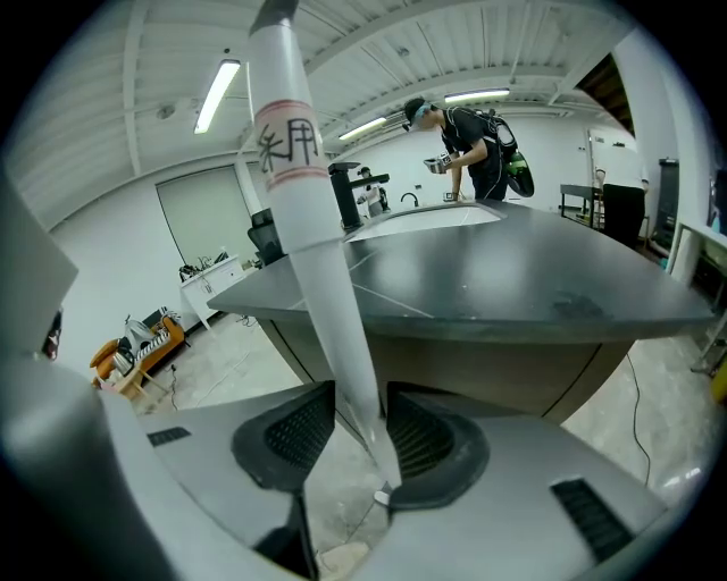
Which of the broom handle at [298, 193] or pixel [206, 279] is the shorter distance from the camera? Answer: The broom handle at [298, 193].
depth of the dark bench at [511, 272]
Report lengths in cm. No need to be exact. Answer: About 7 cm.
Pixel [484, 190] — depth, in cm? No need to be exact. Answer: About 91 cm.
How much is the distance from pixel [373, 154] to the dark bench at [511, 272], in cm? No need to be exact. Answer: About 517 cm.
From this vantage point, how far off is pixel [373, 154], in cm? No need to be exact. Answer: About 370 cm.
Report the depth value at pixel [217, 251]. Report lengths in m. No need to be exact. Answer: About 2.41 m.
